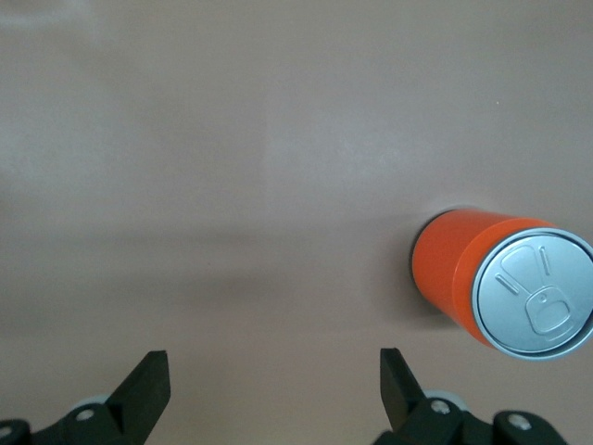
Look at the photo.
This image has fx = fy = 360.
Work out how far left or right the can is from the claw.
0.267 m right.
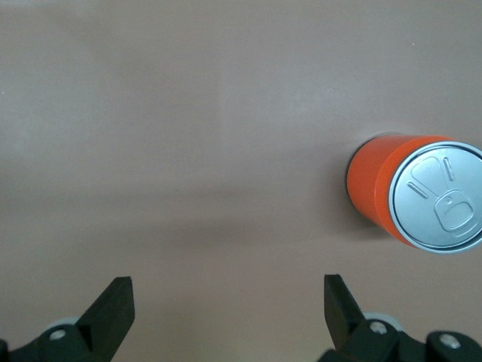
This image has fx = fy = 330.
Work out how far left or right the can is from the claw.
0.273 m right.
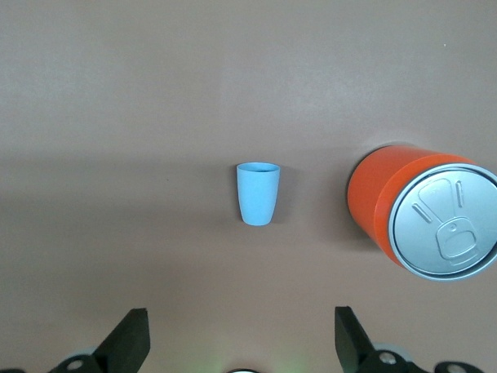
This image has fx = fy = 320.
Work out how far left or right the can is from the claw.
0.243 m right.
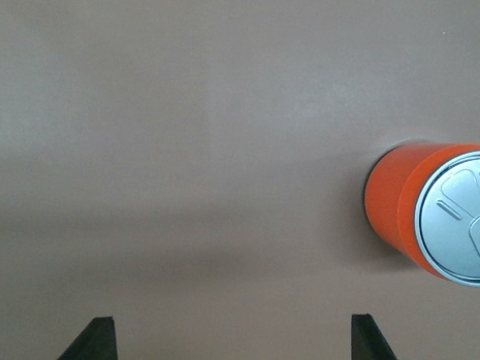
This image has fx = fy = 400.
Work out how far left or right the can is from the claw.
0.253 m right.
